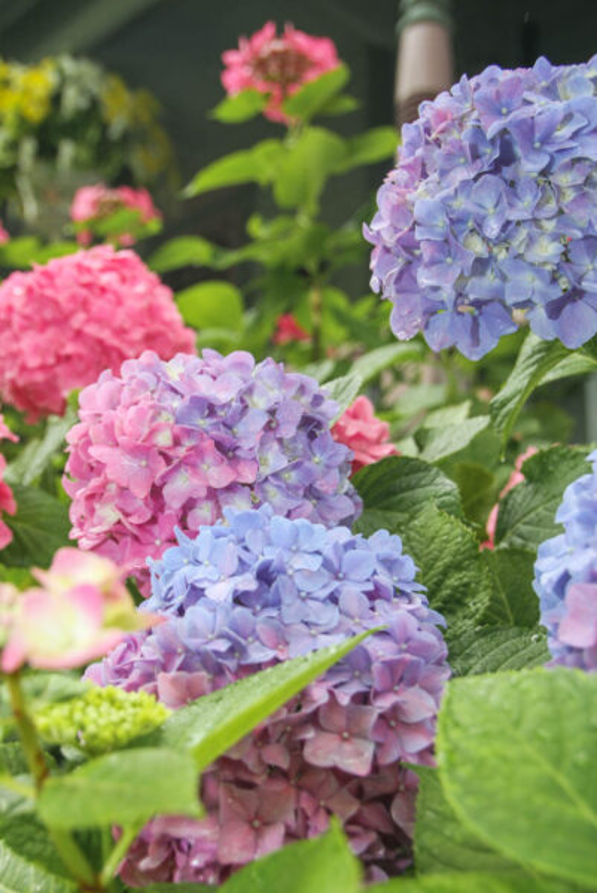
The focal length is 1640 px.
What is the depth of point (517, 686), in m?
0.68
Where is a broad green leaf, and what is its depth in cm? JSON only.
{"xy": [243, 704], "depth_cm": 70.7}
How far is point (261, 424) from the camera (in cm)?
96.9
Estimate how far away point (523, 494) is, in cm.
114.5
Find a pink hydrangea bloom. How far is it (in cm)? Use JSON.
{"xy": [198, 451], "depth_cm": 97.3}
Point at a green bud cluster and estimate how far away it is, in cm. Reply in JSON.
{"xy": [100, 719], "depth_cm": 70.7}
